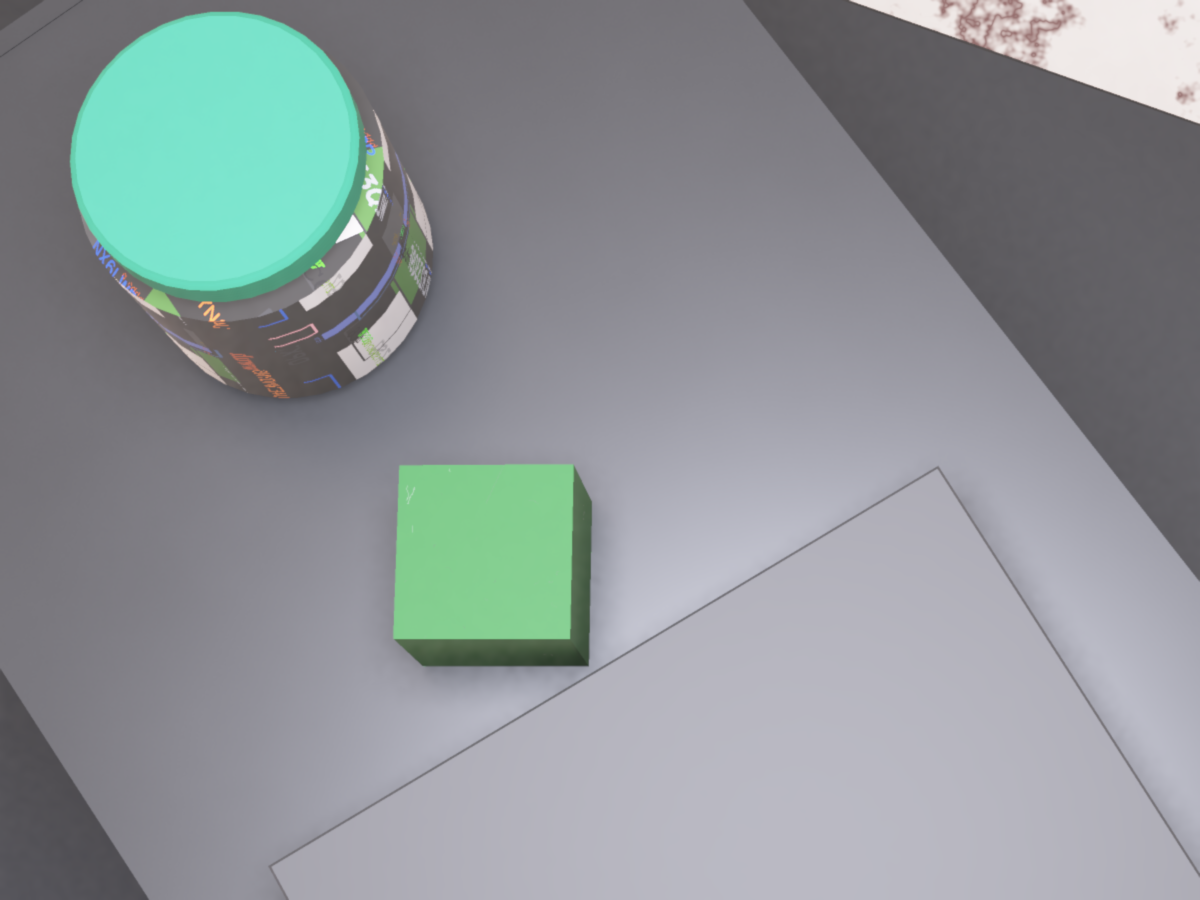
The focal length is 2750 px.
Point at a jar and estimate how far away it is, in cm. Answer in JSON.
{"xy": [252, 204], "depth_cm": 74.1}
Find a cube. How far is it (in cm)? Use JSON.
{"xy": [493, 565], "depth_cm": 77.3}
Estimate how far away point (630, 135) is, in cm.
85.2
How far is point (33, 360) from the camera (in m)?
0.855
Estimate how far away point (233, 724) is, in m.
0.821
